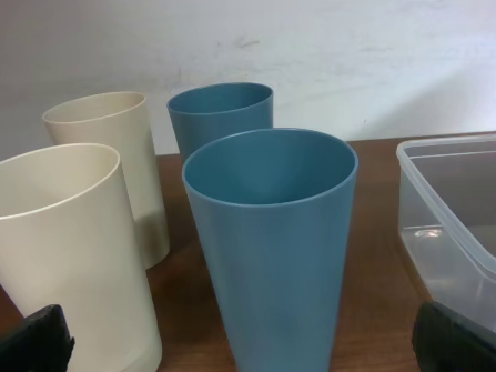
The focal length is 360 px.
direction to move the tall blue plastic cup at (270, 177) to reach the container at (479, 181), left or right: right
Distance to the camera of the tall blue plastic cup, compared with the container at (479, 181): closer.
